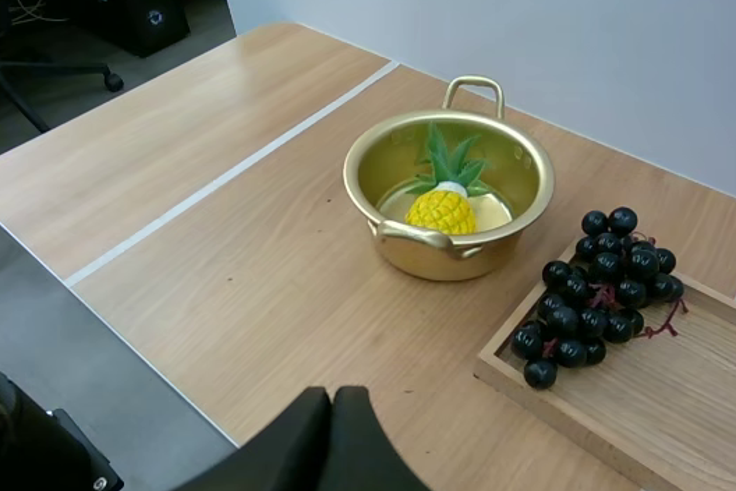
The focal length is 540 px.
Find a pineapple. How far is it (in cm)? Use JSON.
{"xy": [442, 208], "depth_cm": 41.6}
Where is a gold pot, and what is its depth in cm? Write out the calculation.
Location: (384, 156)
Opposite edges: (411, 112), (499, 266)
Size in the image = sqrt((499 - 411)^2 + (266 - 112)^2) = 177 px
True size: about 15.7 cm
Distance = focal length * true size / size in the image = 540 * 15.7 / 177 = 47.9 cm
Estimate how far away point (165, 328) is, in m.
0.417
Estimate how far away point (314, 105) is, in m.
0.618
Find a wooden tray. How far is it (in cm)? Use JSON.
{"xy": [715, 414], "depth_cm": 35.4}
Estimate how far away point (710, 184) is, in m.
0.511
